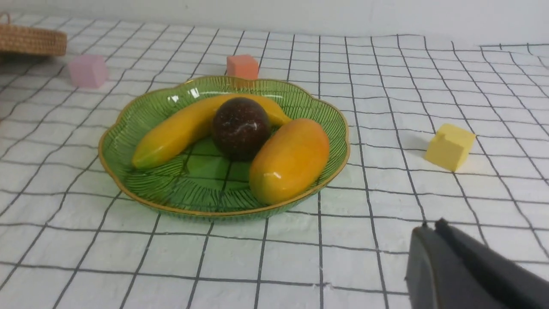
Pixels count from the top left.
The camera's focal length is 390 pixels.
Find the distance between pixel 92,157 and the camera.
427 mm
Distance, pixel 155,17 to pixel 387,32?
456 mm
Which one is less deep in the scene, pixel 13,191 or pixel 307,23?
pixel 13,191
